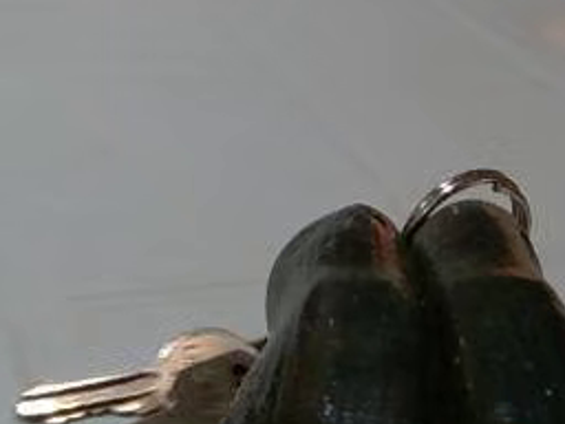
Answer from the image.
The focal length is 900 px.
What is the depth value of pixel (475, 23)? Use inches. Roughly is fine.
about 15 in

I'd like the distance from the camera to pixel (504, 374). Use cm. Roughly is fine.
about 7 cm

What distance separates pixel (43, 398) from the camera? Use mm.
about 171 mm

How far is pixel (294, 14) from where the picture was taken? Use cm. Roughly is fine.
about 37 cm

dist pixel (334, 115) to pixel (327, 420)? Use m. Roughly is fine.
about 0.23 m

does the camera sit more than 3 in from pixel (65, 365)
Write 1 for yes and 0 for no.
1

